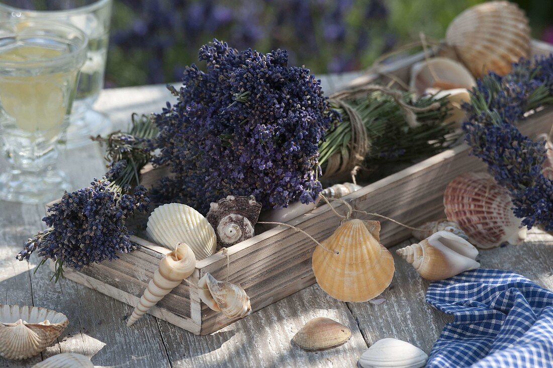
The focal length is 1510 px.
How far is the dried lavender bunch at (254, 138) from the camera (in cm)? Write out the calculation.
Endpoints: (154, 117), (334, 117)
Physical size ≈ 14.7 cm
Size in pixels = 334 - 154 = 180 px
Depth = focal length * physical size / size in pixels = 1510 * 14.7 / 180 = 123.3 cm
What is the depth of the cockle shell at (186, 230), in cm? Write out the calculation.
Endpoints: (148, 217), (217, 243)
Physical size ≈ 5.9 cm
Size in pixels = sqrt((217 - 148)^2 + (243 - 217)^2) = 74 px
Depth = focal length * physical size / size in pixels = 1510 * 5.9 / 74 = 120.4 cm
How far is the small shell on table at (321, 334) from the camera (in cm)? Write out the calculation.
Endpoints: (292, 341), (349, 328)
Physical size ≈ 4.6 cm
Size in pixels = sqrt((349 - 292)^2 + (341 - 328)^2) = 58 px
Depth = focal length * physical size / size in pixels = 1510 * 4.6 / 58 = 119.8 cm
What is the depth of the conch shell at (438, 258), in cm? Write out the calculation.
Endpoints: (396, 251), (479, 266)
Physical size ≈ 7.0 cm
Size in pixels = sqrt((479 - 396)^2 + (266 - 251)^2) = 84 px
Depth = focal length * physical size / size in pixels = 1510 * 7.0 / 84 = 125.8 cm
